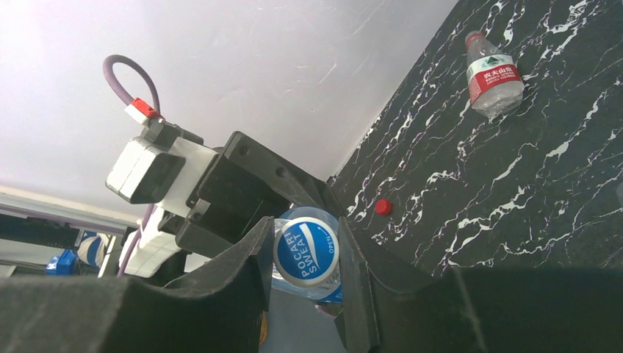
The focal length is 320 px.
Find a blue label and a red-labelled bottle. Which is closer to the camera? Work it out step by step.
Blue label: at (305, 246), depth: about 13.2 cm
Red-labelled bottle: at (494, 77), depth: about 48.2 cm
Comparison: 13.2 < 48.2
Closer to the camera: blue label
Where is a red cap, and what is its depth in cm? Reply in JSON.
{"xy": [383, 205], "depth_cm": 64.3}
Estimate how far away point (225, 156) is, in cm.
24.6
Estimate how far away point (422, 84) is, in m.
0.677
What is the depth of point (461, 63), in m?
0.604
